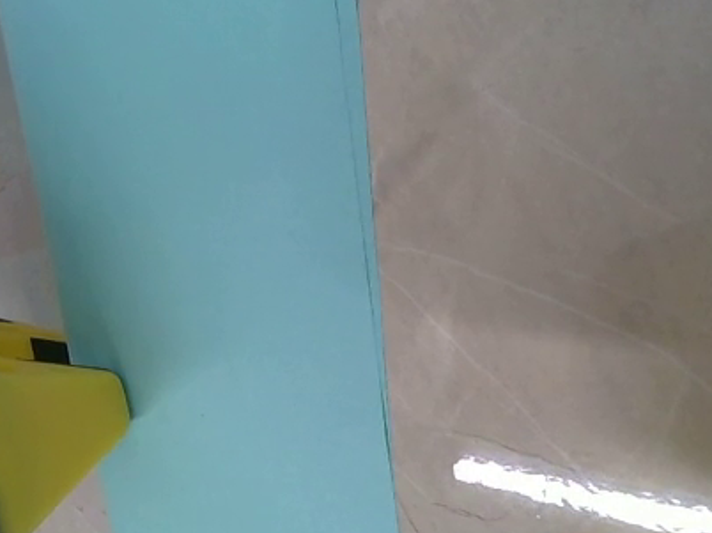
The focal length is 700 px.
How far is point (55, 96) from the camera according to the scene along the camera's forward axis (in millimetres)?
172

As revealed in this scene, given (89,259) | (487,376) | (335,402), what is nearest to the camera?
(487,376)

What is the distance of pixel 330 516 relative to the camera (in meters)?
0.15

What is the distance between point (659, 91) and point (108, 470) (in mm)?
167

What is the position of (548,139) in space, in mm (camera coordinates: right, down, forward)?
(28, -18, 100)

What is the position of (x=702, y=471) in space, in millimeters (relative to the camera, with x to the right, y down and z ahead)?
(50, 30, 95)

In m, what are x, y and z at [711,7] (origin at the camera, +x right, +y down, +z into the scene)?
(0.043, -0.031, 0.082)

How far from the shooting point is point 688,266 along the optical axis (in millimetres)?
91

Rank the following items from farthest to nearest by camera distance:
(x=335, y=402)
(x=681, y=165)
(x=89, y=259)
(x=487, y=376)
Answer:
(x=89, y=259), (x=335, y=402), (x=487, y=376), (x=681, y=165)

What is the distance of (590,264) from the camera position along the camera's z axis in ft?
0.33

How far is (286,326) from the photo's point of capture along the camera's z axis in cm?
14.4

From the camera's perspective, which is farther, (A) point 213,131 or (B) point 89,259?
(B) point 89,259

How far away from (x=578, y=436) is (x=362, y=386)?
0.04 metres

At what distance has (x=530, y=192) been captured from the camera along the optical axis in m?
0.10

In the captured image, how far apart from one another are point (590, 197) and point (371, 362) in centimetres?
5.5

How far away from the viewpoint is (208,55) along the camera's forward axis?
0.461ft

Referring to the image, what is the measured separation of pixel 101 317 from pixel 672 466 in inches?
5.35

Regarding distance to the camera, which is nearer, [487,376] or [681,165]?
[681,165]

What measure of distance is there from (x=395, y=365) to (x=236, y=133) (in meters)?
0.06

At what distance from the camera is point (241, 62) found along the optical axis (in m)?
0.14

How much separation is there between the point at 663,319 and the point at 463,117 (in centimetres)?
4.3

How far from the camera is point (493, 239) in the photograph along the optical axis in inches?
4.31

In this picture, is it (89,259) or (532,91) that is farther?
(89,259)
